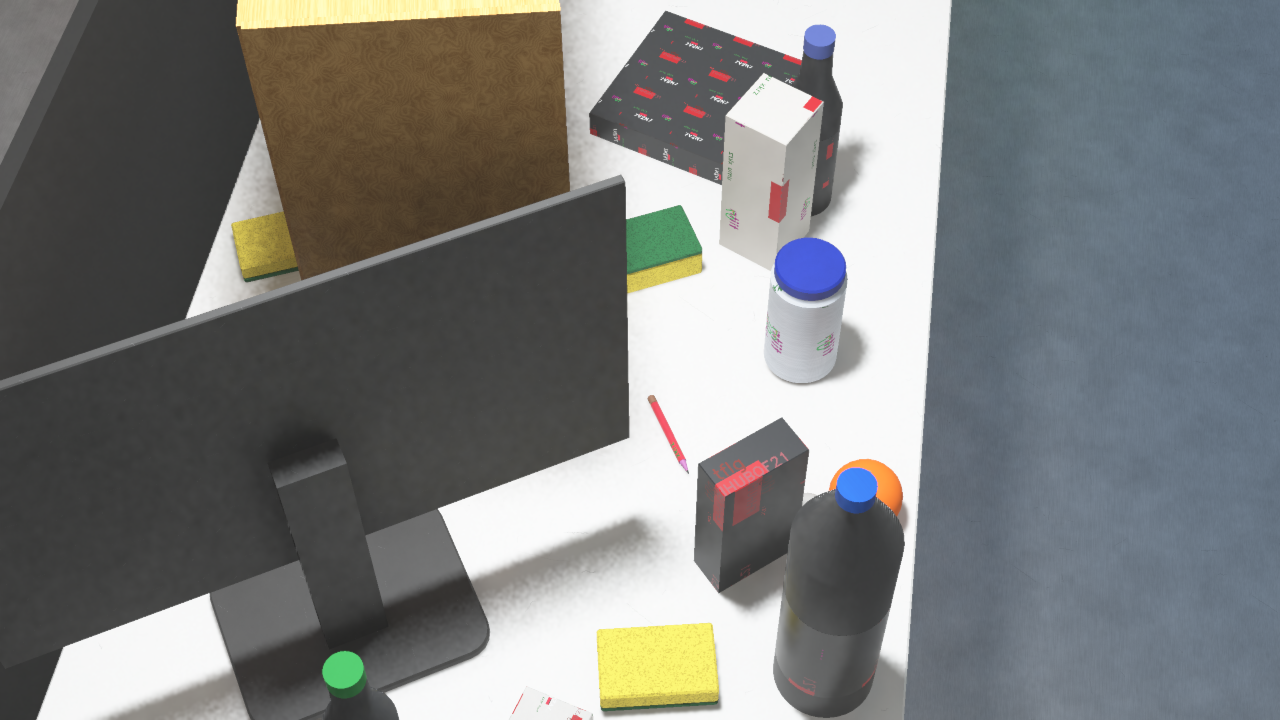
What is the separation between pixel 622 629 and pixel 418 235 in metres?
0.394

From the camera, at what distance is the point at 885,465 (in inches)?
63.63

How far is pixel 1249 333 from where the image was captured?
8.808 feet

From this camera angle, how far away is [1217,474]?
253.9cm

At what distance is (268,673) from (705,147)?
2.330 ft

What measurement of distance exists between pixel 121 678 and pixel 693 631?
1.646 feet

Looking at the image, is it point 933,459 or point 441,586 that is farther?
point 933,459

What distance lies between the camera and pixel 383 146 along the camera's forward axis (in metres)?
1.327

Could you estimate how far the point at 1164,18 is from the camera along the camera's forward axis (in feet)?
10.104

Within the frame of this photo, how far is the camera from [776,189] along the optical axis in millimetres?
1712

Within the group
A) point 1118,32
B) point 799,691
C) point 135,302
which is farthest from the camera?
point 1118,32

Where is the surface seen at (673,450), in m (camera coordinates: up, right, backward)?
(-0.086, 0.032, -1.682)

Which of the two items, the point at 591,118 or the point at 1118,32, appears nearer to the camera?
the point at 591,118

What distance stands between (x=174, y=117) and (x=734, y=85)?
26.32 inches

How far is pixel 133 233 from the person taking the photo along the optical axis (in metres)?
2.000

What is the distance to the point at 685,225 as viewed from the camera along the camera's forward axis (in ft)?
5.907

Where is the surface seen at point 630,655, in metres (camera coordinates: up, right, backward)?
(-0.255, -0.008, -1.534)
